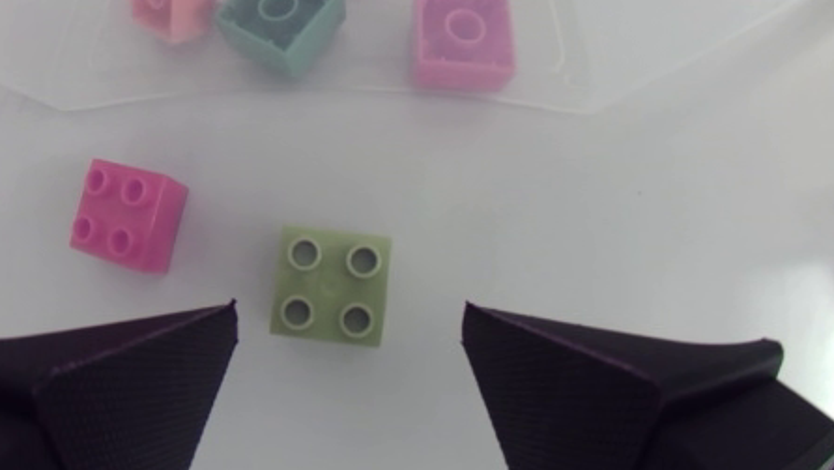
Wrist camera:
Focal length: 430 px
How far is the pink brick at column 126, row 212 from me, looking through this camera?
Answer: Approximately 4.7 inches
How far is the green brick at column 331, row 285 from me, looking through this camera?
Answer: Approximately 4.5 inches
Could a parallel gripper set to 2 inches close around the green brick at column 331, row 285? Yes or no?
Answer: Yes
